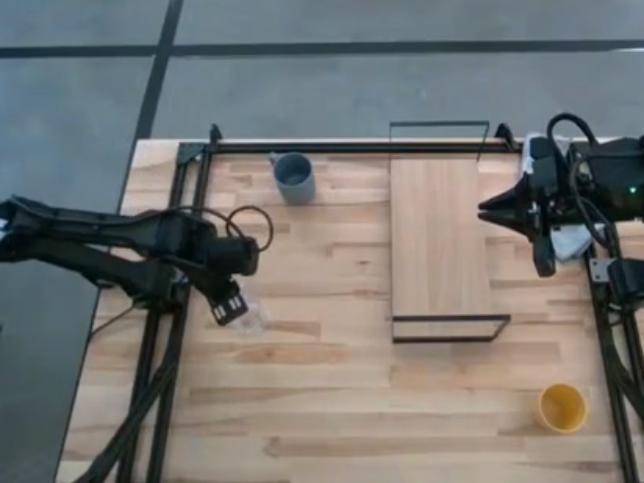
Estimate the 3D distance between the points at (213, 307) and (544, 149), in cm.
58.2
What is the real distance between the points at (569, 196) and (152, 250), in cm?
55.5
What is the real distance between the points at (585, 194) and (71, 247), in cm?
77.3
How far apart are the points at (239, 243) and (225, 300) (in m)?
0.145
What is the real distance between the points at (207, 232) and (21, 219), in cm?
24.1
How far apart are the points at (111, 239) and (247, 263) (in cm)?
19.1
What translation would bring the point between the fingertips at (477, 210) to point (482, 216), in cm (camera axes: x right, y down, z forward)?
0.4, 0.9, -1.0
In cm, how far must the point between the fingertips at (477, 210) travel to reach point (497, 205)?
2.8
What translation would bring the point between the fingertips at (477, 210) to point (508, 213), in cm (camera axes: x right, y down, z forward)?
3.3, 0.5, -3.6
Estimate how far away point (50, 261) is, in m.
0.788
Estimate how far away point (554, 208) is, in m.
0.573
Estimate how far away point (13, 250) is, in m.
0.699
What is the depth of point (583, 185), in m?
0.607
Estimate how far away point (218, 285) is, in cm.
85.9
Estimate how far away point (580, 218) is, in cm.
61.0
